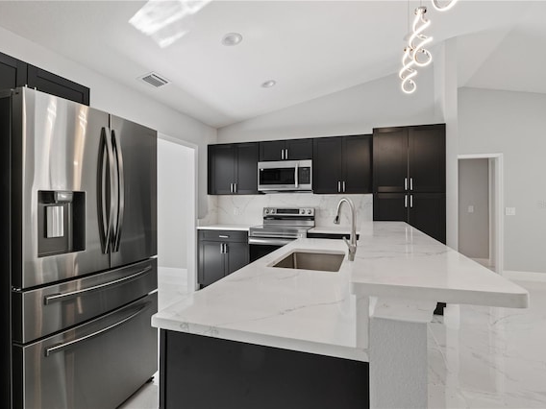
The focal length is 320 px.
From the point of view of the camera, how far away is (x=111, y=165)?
189cm

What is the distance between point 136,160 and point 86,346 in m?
1.15

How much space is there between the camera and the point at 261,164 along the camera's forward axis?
183 inches

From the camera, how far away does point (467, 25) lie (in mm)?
3477

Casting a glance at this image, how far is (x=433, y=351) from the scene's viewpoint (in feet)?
8.98

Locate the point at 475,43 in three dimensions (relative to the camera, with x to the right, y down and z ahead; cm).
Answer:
(242, -193, 390)

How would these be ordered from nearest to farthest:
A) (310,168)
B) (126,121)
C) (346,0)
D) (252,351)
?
(252,351) → (126,121) → (346,0) → (310,168)

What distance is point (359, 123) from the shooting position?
15.2 feet

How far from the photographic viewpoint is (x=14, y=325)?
145 centimetres

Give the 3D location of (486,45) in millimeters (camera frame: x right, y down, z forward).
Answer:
(2597, -1935, 3972)

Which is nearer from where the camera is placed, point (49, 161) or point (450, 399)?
point (49, 161)

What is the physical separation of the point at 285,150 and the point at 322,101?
97 cm

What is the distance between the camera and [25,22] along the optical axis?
2.07 m

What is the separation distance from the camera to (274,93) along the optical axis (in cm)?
430

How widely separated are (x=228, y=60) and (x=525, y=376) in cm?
359

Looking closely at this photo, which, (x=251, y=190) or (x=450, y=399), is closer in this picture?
(x=450, y=399)

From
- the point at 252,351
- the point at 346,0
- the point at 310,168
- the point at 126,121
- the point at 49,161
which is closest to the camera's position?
the point at 252,351

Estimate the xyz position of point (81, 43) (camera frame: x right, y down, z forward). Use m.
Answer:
(-1.45, -1.22, 2.39)

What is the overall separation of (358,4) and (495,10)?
1551mm

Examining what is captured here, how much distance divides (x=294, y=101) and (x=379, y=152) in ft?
5.04

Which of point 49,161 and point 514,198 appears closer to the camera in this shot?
point 49,161

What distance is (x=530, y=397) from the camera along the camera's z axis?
6.91 feet

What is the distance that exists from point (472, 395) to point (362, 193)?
101 inches
